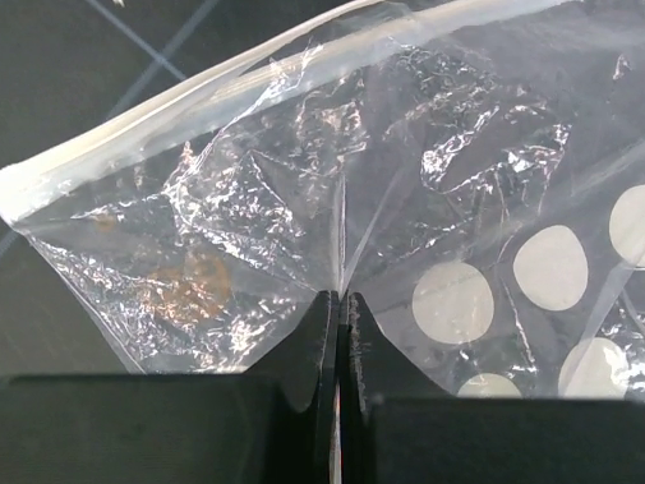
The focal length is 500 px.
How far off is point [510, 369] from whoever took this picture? It's roughly 19.9 cm from the lens.
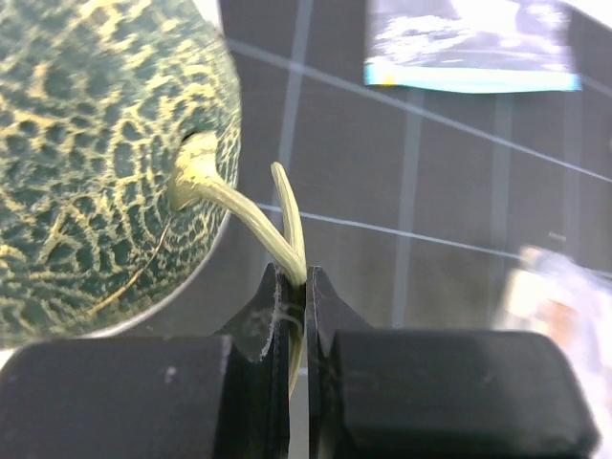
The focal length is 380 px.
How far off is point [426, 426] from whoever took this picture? It's roughly 2.9 cm from the lens.
